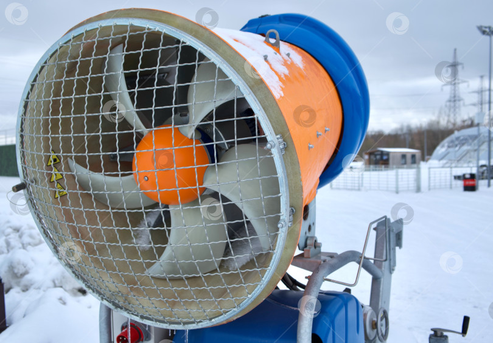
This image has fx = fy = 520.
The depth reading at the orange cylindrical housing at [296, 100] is 5.4 feet.
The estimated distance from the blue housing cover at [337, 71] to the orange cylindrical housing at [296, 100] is 2.2 feet.
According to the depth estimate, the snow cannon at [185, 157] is 5.8 feet from the camera.
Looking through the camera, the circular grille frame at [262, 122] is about 4.9 feet away.
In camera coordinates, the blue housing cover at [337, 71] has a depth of 7.3 feet.
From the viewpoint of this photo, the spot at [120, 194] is 6.7 feet away.
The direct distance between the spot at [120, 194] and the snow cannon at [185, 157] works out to 1.4 feet.
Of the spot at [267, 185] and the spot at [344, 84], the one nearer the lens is the spot at [267, 185].
